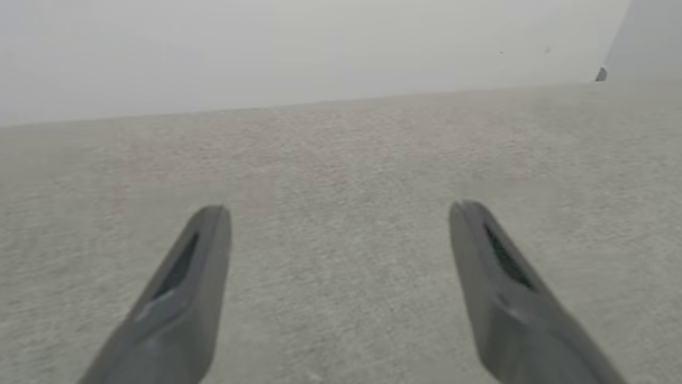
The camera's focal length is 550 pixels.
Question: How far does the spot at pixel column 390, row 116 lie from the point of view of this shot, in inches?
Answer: 12.4 in.

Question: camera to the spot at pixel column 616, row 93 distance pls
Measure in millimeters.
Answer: 378 mm.

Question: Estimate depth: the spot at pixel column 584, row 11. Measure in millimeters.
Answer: 617 mm.

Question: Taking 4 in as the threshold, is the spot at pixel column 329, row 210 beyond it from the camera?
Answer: Yes.

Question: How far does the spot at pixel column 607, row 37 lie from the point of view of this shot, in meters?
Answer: 0.658 m.

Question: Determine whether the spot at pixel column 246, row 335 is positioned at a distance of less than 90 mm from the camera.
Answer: No.

